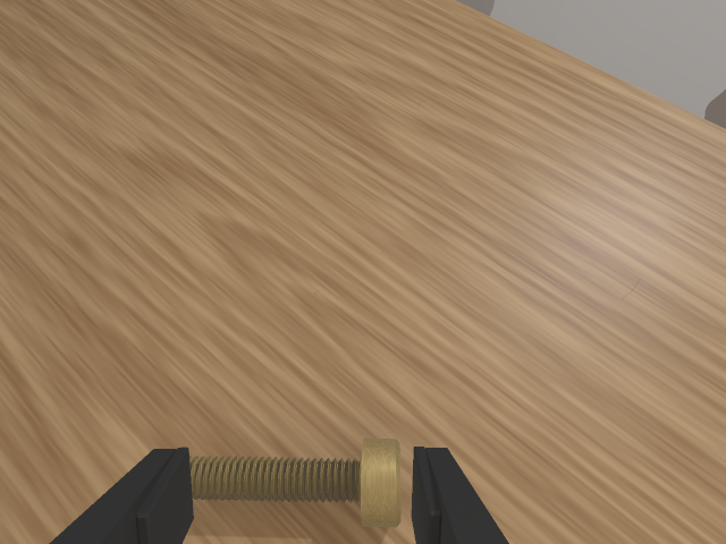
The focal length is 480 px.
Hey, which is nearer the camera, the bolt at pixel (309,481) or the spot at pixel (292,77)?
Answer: the bolt at pixel (309,481)
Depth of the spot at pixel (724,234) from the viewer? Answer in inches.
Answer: I'd say 7 inches.
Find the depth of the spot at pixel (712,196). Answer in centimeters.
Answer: Estimated at 18 centimeters.
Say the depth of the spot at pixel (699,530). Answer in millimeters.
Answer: The spot at pixel (699,530) sits about 135 millimeters away.
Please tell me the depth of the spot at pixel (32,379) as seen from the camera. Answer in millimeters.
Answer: It's about 166 millimeters away.
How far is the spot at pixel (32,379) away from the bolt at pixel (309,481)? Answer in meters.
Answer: About 0.11 meters, straight-line.
